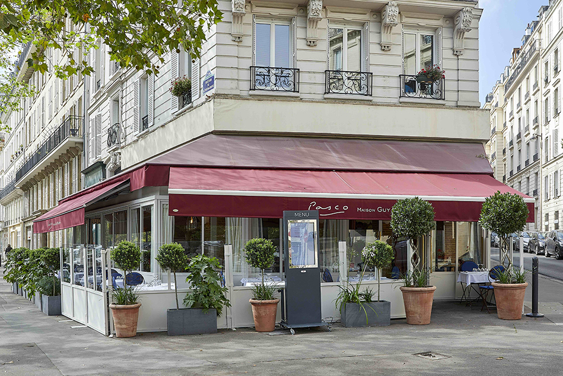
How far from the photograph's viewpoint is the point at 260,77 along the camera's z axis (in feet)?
47.4

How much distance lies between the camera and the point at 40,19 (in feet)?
33.9

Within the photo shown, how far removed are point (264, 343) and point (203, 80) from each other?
25.5 ft

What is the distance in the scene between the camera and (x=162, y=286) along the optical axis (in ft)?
33.6

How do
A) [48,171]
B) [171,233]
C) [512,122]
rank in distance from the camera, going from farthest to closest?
[512,122] → [48,171] → [171,233]

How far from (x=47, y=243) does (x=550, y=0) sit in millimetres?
43724

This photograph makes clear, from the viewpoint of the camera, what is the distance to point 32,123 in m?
43.0

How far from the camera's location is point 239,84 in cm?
1431

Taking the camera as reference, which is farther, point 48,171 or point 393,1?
point 48,171

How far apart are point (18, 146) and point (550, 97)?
142 feet

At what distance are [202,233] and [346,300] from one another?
3795 millimetres

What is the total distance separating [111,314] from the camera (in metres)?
9.89

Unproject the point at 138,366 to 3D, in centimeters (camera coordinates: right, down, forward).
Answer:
(-171, 213, 738)

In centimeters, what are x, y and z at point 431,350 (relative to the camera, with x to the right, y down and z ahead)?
(197, 214, 812)

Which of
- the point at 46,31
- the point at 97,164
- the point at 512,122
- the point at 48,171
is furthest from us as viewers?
the point at 512,122

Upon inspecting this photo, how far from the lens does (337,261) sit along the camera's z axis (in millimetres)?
10938

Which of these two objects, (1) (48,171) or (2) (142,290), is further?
(1) (48,171)

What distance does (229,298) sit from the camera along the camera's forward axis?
10406 millimetres

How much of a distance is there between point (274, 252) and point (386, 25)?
7359mm

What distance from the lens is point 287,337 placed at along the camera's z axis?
371 inches

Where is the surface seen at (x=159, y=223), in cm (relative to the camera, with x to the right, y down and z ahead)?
(-266, 78, 1345)

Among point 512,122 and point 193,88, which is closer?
point 193,88

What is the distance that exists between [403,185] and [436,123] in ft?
10.5
